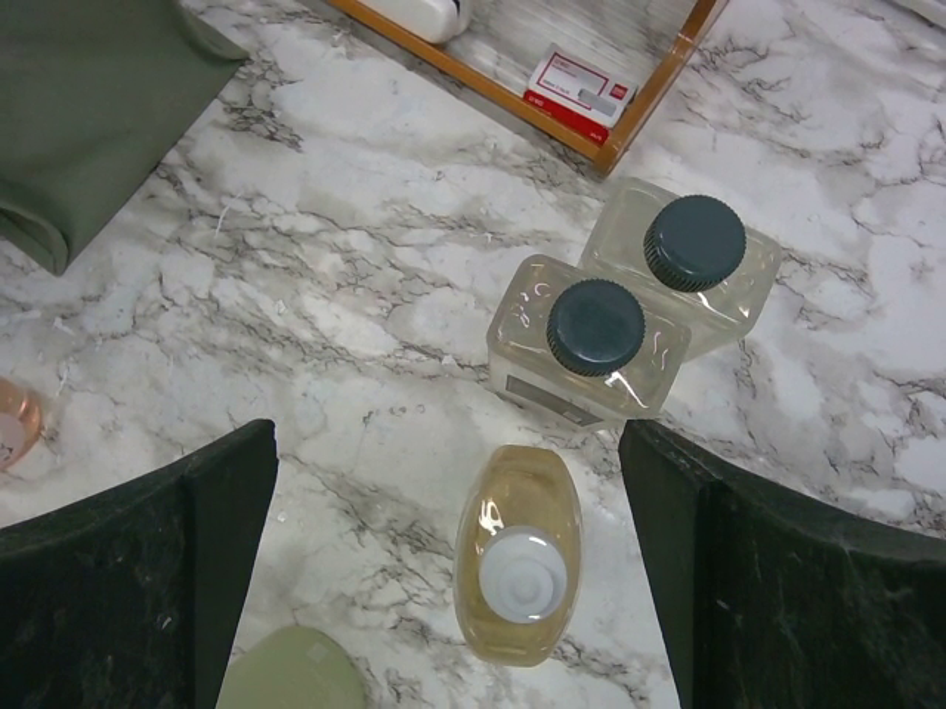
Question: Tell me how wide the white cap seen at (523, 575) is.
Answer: around 3.0 centimeters

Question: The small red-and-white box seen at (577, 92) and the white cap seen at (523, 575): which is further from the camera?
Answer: the small red-and-white box

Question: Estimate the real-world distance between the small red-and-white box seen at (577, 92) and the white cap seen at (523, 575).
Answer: around 33.2 centimeters

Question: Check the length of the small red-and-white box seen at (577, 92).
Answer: around 6.7 centimeters

